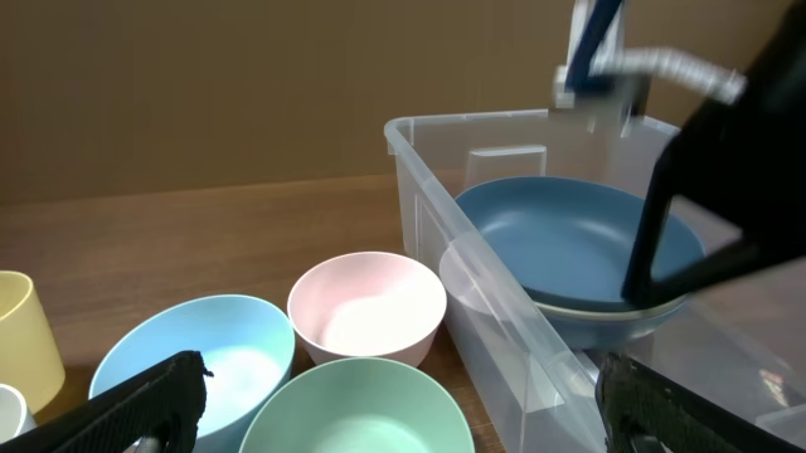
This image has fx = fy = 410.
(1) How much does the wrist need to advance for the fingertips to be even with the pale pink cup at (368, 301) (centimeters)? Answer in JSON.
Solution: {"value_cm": 22.4}
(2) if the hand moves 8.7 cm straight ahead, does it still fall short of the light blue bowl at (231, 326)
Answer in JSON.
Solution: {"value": true}
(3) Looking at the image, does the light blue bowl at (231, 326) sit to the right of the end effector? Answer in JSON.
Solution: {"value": false}
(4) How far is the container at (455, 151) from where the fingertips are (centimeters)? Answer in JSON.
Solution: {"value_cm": 36.0}
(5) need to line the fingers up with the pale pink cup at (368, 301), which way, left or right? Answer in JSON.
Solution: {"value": "left"}
